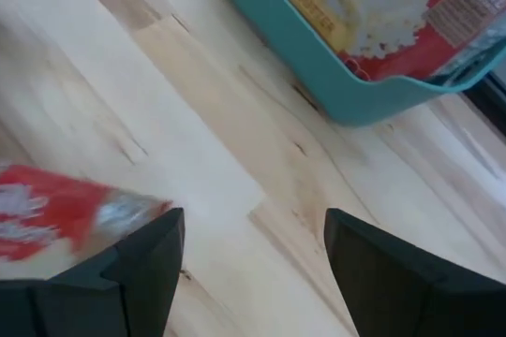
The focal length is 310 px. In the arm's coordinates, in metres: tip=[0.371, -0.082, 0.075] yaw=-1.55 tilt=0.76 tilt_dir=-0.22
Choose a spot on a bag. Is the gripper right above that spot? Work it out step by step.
Bag: pixel (9, 220)
Where the gripper would land: (215, 250)
Offset right in the picture ≈ -0.113 m
Offset up in the picture ≈ 0.011 m
Picture right, in the arm's axes = (cos(yaw), sin(yaw)) = (cos(-1.55), sin(-1.55)) = (0.021, -1.000)
Picture up, in the arm's axes = (-sin(yaw), cos(yaw)) = (1.000, 0.021)
Move = offset right · picture right + offset up · picture up = -0.113 · (0.021, -1.000) + 0.011 · (1.000, 0.021) = (0.009, 0.113) m
Target = tip + move = (0.371, -0.082) + (0.009, 0.113) = (0.380, 0.031) m
Distance to move = √(0.009² + 0.113²) = 0.113 m
Lined up (within 0.02 m)? 0.113 ≥ 0.02, so no
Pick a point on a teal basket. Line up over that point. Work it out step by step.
Teal basket: pixel (374, 94)
Where the gripper would land: (215, 250)
Offset right in the picture ≈ 0.092 m
Offset up in the picture ≈ 0.094 m
Picture right, in the arm's axes = (cos(yaw), sin(yaw)) = (cos(-1.55), sin(-1.55)) = (0.021, -1.000)
Picture up, in the arm's axes = (-sin(yaw), cos(yaw)) = (1.000, 0.021)
Move = offset right · picture right + offset up · picture up = 0.092 · (0.021, -1.000) + 0.094 · (1.000, 0.021) = (0.096, -0.090) m
Target = tip + move = (0.371, -0.082) + (0.096, -0.090) = (0.467, -0.172) m
Distance to move = √(0.096² + (-0.090)²) = 0.132 m
Lined up before the move (within 0.02 m)? 0.132 ≥ 0.02, so no
